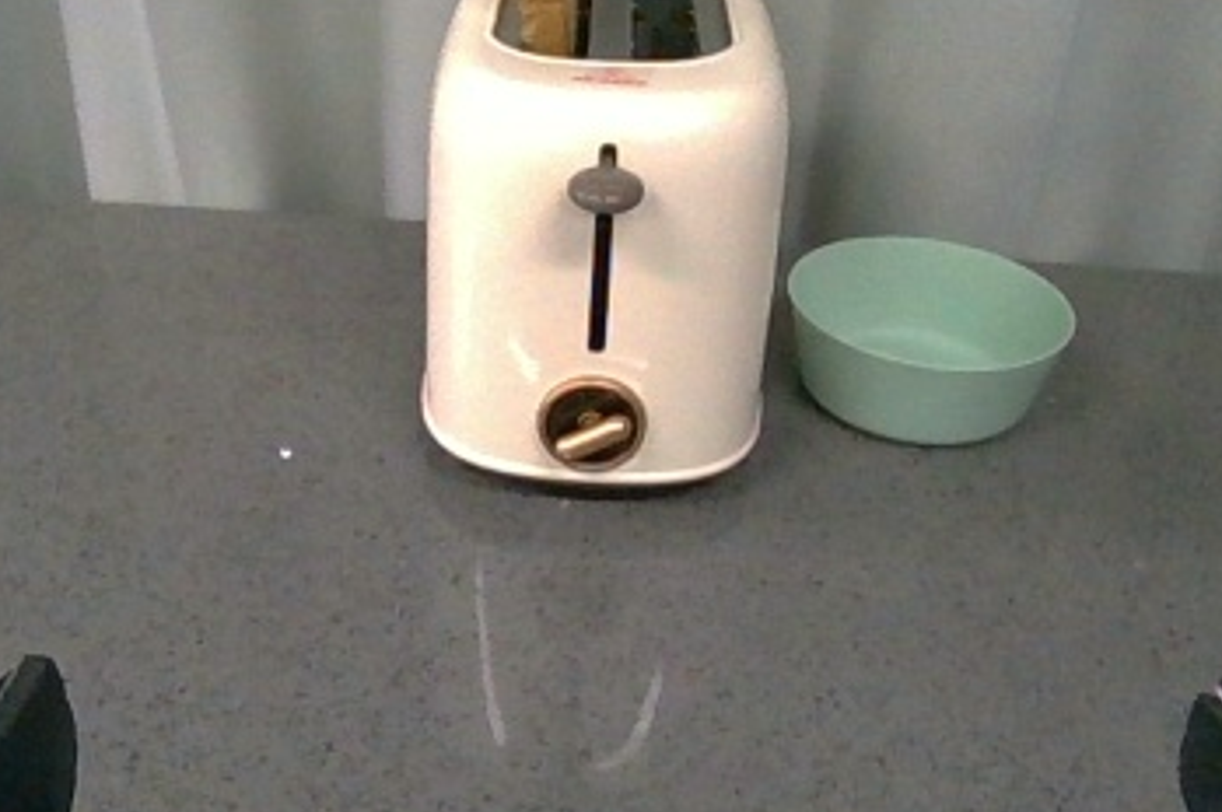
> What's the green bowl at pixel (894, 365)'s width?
11.3 cm.
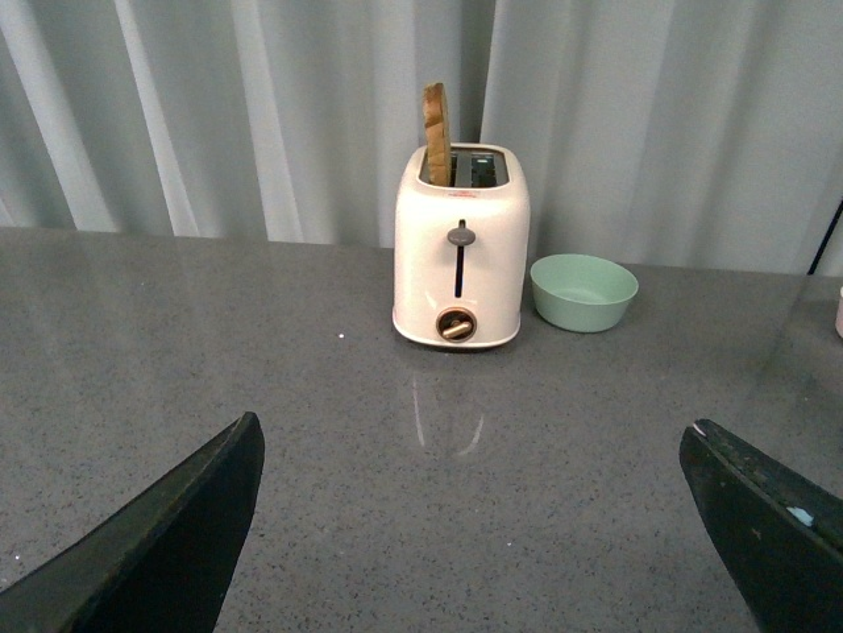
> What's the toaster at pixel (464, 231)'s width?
12.1 cm.
